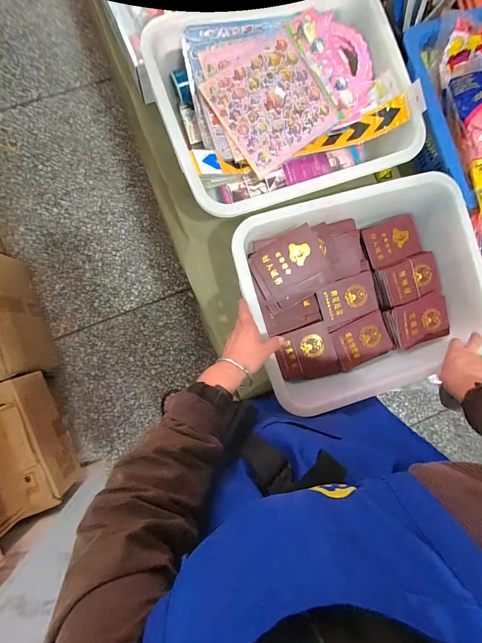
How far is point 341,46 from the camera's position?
64.5cm

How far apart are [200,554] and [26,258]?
1.28 meters

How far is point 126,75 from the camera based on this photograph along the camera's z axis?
2.199 ft

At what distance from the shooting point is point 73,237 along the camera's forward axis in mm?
1196

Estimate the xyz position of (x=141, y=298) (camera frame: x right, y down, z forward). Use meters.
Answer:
(-0.378, -0.086, 1.206)

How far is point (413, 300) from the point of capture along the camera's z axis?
67.1 cm

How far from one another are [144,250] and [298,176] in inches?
29.04

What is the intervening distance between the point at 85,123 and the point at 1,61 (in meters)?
0.39

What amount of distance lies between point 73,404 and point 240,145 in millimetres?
1050

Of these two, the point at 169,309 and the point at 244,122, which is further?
the point at 169,309

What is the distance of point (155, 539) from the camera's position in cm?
27.3

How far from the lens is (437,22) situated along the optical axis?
0.63 meters

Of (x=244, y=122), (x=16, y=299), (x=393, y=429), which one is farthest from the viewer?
(x=16, y=299)

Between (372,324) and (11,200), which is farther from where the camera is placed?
(11,200)

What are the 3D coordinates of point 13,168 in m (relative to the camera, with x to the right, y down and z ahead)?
(-0.848, -0.572, 1.188)

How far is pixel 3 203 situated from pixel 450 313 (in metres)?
1.47

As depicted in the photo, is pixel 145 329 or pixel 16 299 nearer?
pixel 16 299

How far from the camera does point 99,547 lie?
0.26m

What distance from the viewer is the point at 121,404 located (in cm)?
118.4

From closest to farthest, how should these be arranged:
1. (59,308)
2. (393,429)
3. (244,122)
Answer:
(393,429), (244,122), (59,308)

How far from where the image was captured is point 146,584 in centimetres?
24.9

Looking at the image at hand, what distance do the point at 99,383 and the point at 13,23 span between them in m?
1.42

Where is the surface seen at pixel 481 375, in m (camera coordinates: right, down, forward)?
(0.395, 0.088, 0.522)
